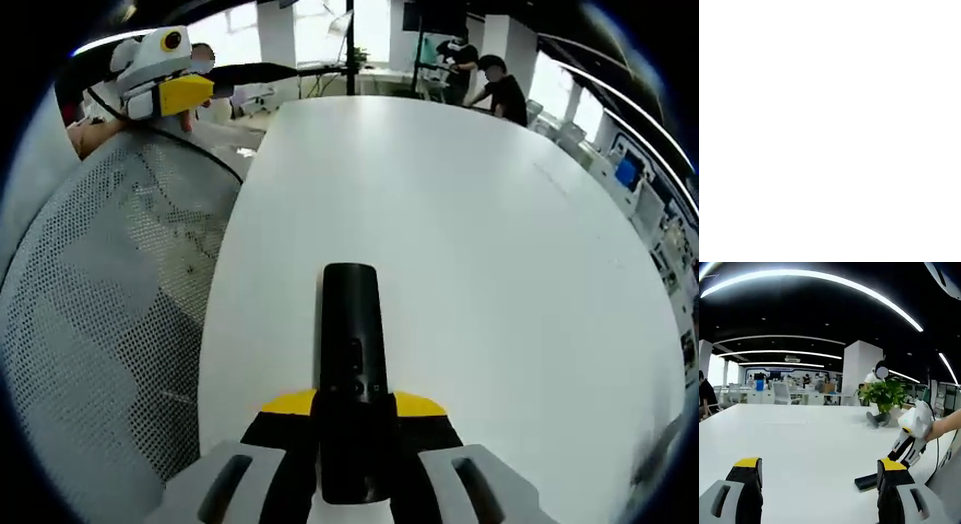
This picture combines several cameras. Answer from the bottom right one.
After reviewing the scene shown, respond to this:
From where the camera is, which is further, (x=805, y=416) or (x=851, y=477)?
(x=805, y=416)

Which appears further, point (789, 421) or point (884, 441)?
point (789, 421)

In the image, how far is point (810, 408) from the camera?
3.438 feet

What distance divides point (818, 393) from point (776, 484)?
2.70 meters

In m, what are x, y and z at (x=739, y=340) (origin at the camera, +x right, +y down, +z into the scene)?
(-2.973, -1.871, 2.670)

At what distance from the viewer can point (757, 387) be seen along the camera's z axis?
109.94 inches

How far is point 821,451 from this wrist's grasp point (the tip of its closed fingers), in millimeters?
275

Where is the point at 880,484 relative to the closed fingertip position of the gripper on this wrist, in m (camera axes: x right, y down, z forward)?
(0.057, 0.015, -0.053)

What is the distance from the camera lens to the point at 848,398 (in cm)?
323.1

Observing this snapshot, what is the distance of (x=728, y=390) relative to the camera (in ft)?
6.38

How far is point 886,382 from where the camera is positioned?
759mm

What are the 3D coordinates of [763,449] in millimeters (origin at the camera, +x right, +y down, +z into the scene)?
(-221, 187, 306)

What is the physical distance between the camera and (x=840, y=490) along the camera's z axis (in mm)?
187

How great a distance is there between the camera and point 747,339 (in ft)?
9.12

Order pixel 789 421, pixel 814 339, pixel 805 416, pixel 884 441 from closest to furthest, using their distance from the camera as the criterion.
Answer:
pixel 884 441 < pixel 789 421 < pixel 805 416 < pixel 814 339

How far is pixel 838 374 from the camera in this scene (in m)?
4.91

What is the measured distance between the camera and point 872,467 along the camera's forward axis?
10.75 inches

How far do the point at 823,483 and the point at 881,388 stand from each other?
2.211 feet

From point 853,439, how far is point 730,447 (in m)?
0.50

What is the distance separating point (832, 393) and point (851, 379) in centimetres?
83.7

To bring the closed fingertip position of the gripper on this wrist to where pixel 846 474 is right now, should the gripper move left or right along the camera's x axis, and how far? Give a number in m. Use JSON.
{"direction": "right", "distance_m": 0.059}

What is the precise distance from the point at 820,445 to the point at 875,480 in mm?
245

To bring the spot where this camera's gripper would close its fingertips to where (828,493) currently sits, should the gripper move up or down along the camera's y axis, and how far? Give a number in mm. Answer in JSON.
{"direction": "down", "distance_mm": 152}

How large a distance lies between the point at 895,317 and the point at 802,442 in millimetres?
2703

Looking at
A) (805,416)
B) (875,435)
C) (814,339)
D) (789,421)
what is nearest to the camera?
(875,435)

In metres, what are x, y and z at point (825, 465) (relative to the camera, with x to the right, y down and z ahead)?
(-0.008, 0.205, 0.280)

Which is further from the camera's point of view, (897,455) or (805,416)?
(805,416)
